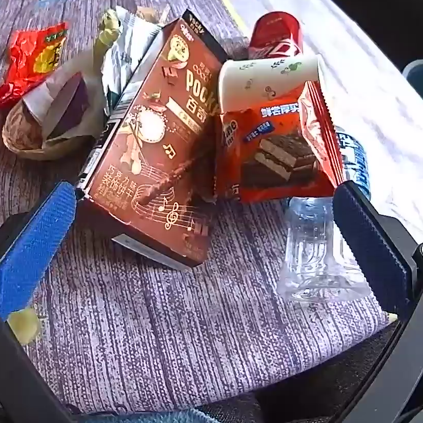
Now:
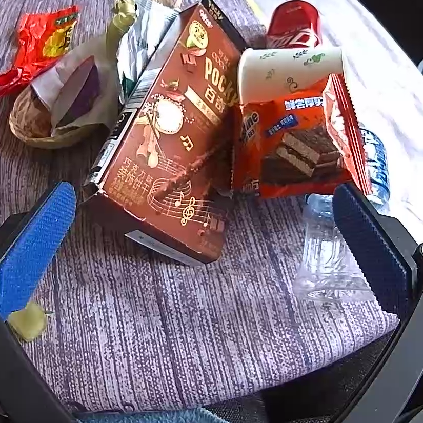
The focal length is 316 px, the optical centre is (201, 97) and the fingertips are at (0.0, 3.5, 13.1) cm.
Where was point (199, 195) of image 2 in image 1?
[182, 200]
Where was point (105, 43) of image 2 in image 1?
[93, 58]
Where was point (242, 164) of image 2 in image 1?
[224, 170]
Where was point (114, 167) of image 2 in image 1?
[99, 174]
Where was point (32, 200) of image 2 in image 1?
[24, 208]
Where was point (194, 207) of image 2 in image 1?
[177, 212]
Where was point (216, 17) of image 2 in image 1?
[197, 30]
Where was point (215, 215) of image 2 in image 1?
[198, 220]
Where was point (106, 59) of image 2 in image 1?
[94, 73]
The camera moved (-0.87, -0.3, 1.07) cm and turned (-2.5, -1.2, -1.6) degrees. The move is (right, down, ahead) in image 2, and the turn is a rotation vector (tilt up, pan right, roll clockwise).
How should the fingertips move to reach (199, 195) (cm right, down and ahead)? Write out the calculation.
Match in image 1: (182, 200)
Lens distortion: small
With the camera's turn undone = (182, 200) rotated by (2.5, 1.2, 1.6) degrees = (186, 184)
Disparity in x = 186 - 199 = -13 px
Pixels from centre = 186 - 201 = -15 px
Depth = (focal length * move right - pixels from centre * move ahead) / disparity = (316 * (-0.87) - (-15) * 1.07) / (-13) = (-274.92 - (-16.05)) / (-13) = -258.87 / (-13) = 19.9 cm
Right of the camera ~ -0.2 cm
Down from the camera ~ 6.4 cm
From the fingertips = (right, down, depth) - fingertips = (-0.2, 6.4, 19.9) - (0.0, 3.5, 13.1) = (-0.2, 2.9, 6.8) cm
If I closed now, would that point be between the fingertips? no
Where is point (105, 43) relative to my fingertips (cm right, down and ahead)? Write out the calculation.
Match in image 1: (93, 58)
Lens distortion: small
With the camera's turn undone = (93, 58) rotated by (2.5, 1.2, 1.6) degrees = (101, 41)
Disparity in x = 101 - 105 = -4 px, too small to triangulate
Depth by eye ~ 30.6 cm
Right of the camera ~ -9.7 cm
Down from the camera ~ -5.5 cm
From the fingertips = (right, down, depth) - fingertips = (-9.7, -5.5, 30.6) - (0.0, 3.5, 13.1) = (-9.7, -9.0, 17.5) cm
If I closed now, would that point be between the fingertips? no
